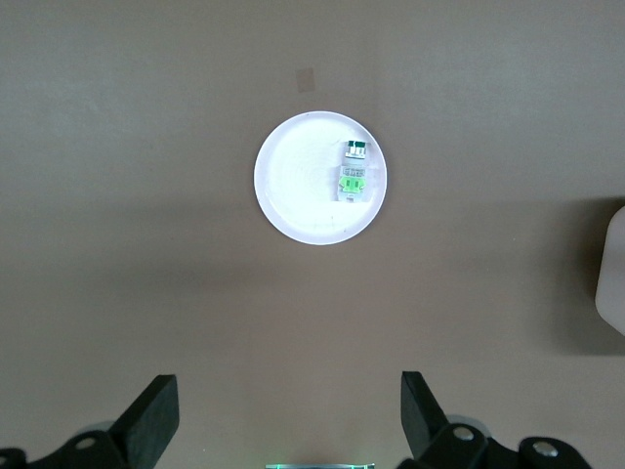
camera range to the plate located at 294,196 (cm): 54.7
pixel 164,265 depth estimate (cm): 57.8
